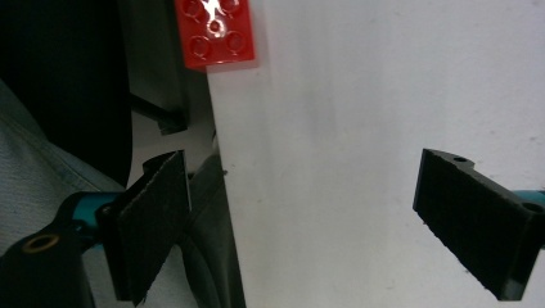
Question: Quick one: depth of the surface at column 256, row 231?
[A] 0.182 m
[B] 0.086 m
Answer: [A] 0.182 m

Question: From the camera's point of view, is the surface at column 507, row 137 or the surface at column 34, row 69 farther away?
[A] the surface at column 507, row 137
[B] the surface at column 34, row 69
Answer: [B] the surface at column 34, row 69

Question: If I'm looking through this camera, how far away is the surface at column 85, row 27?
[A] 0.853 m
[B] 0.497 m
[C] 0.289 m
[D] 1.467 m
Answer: [C] 0.289 m

